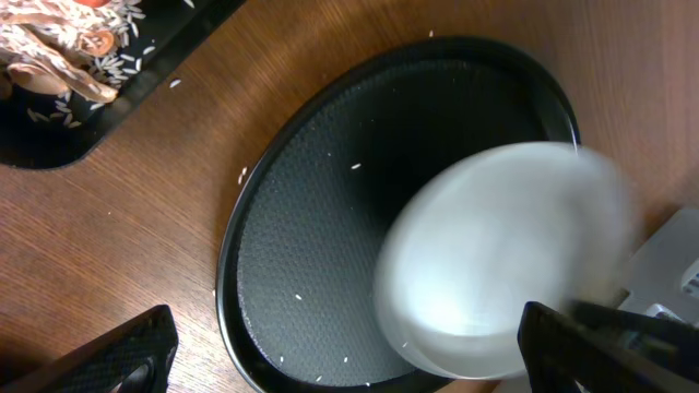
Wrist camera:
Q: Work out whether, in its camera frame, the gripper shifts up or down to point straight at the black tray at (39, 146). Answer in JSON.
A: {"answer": "up"}
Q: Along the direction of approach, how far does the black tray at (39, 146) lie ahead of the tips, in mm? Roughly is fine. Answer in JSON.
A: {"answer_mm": 90}
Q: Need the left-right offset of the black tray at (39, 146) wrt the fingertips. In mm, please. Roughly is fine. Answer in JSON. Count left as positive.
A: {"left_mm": 148}
